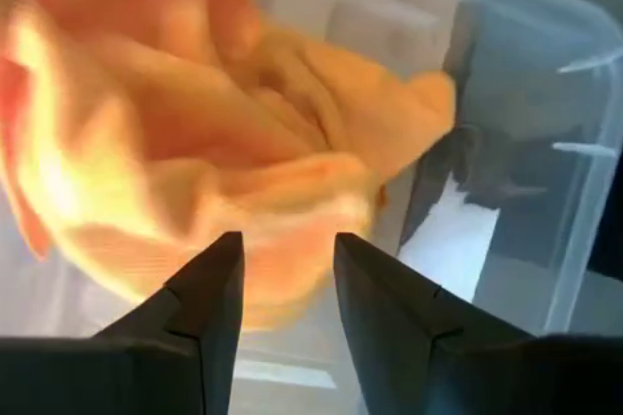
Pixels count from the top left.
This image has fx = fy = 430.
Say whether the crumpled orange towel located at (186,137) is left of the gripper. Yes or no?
yes
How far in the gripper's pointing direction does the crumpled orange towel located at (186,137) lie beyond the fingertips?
0.049 meters
